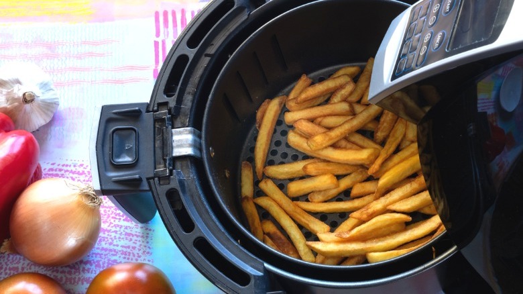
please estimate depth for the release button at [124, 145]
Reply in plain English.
The depth of the release button at [124, 145] is 23.7 inches.

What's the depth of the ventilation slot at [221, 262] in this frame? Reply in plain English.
Measured from the camera, the ventilation slot at [221, 262] is 23.4 inches away.

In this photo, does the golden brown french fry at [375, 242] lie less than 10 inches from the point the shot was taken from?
No

